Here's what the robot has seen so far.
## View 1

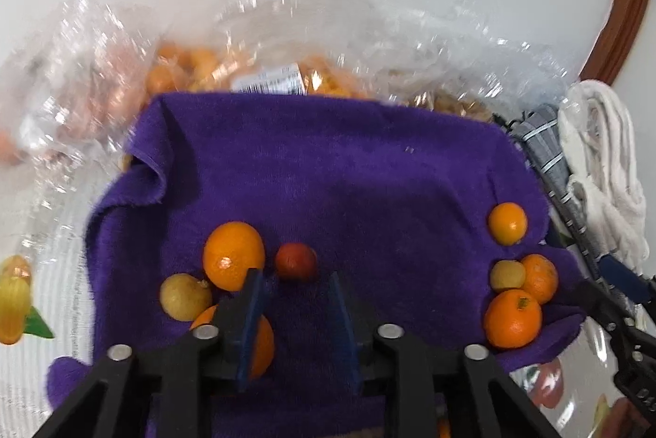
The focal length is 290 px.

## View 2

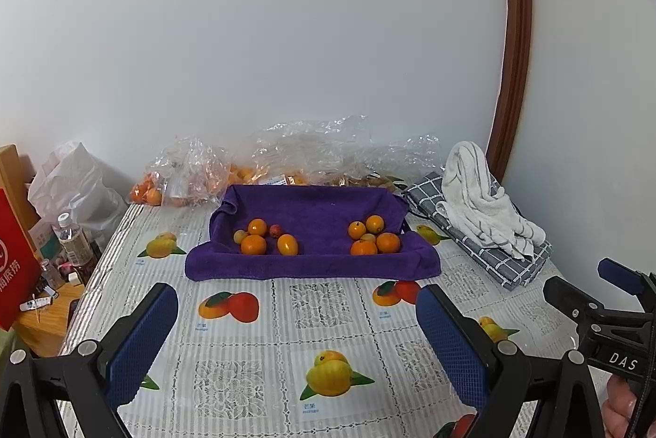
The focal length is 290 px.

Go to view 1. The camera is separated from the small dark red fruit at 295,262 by 5.7 inches.
